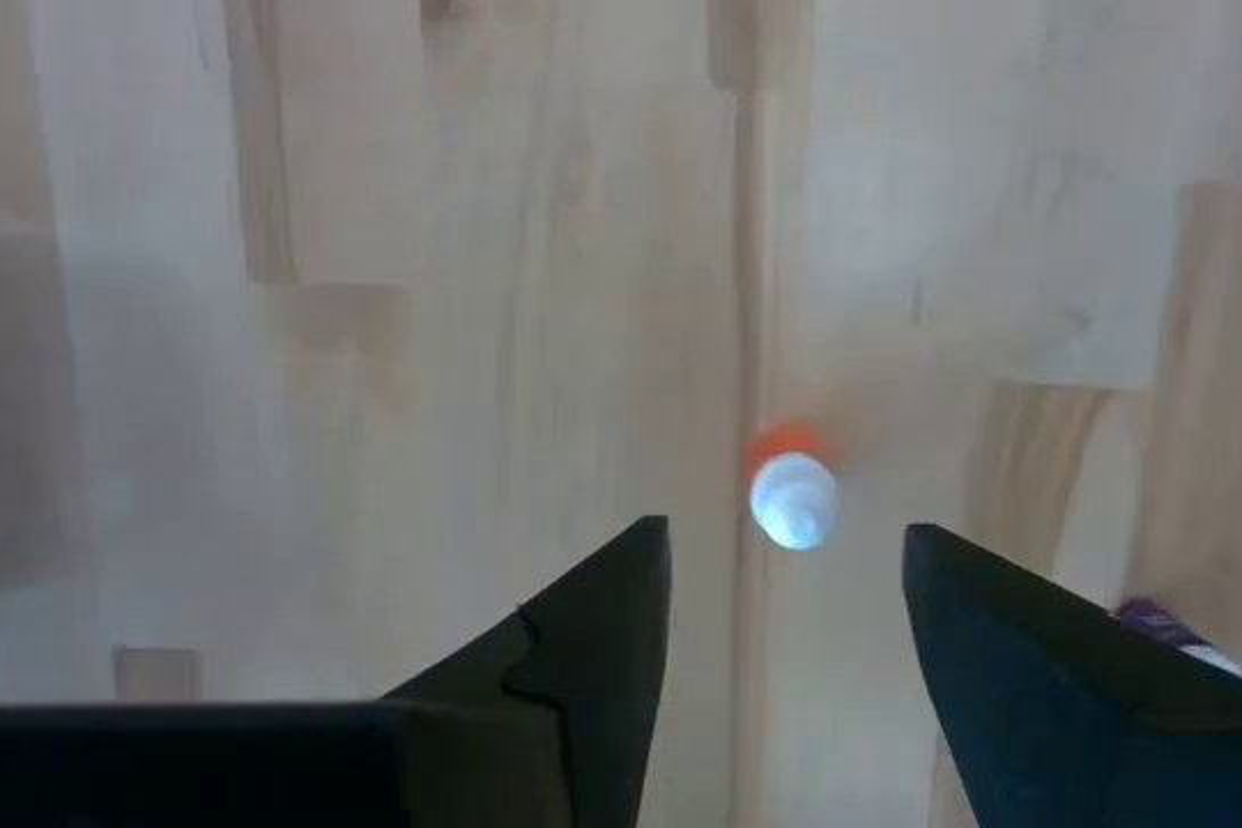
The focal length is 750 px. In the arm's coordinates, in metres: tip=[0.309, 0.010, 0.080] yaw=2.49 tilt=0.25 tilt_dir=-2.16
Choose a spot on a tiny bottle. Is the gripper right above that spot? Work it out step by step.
Tiny bottle: pixel (794, 484)
Going straight down, the gripper lands at: (776, 497)
Offset right in the image ≈ 0.004 m
Offset up in the image ≈ 0.002 m
Image right, in the arm's axes = (cos(yaw), sin(yaw)) = (cos(2.49), sin(2.49)) = (-0.795, 0.606)
Image up, in the arm's axes = (-sin(yaw), cos(yaw)) = (-0.606, -0.795)
Move = offset right · image right + offset up · image up = 0.004 · (-0.795, 0.606) + 0.002 · (-0.606, -0.795) = (-0.004, 0.001) m
Target = tip + move = (0.309, 0.010) + (-0.004, 0.001) = (0.305, 0.011) m
Distance to move = √((-0.004)² + 0.001²) = 0.004 m
Lined up (within 0.02 m)? 0.004 < 0.02, so yes
